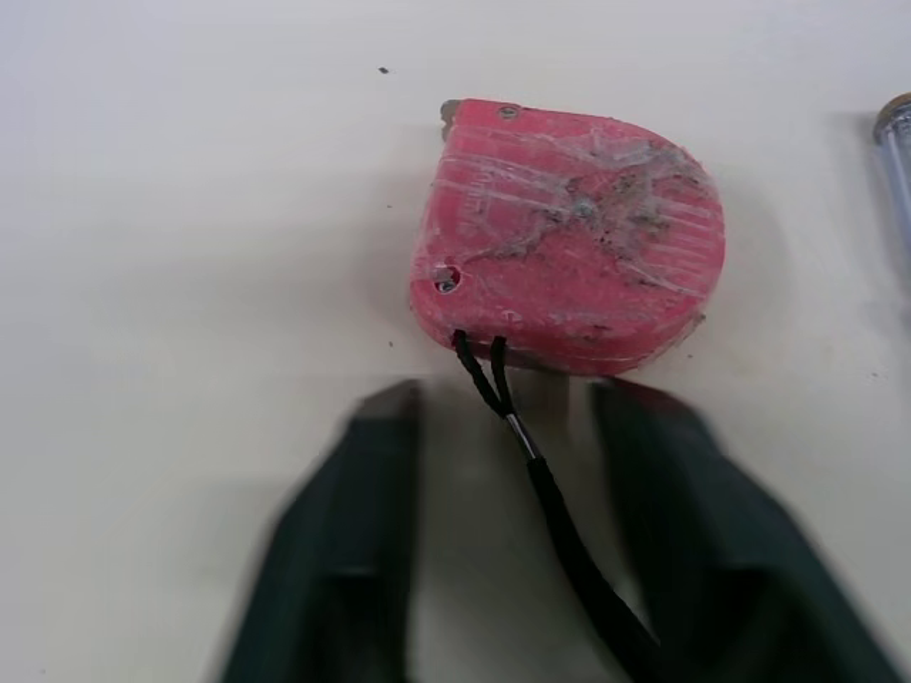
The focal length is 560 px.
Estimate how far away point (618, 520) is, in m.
0.09
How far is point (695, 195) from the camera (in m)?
0.11
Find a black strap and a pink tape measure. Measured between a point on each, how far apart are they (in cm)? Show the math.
Black strap: pixel (558, 504), depth: about 9.3 cm
Pink tape measure: pixel (570, 235), depth: about 10.1 cm
Gap in the image plane: about 4.6 cm
Depth gap = 10.1 - 9.3 = 0.8 cm
Total distance = sqrt(gap in the image plane^2 + depth gap^2) = sqrt(4.6^2 + 0.8^2) = 4.7 cm
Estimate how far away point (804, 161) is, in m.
0.13
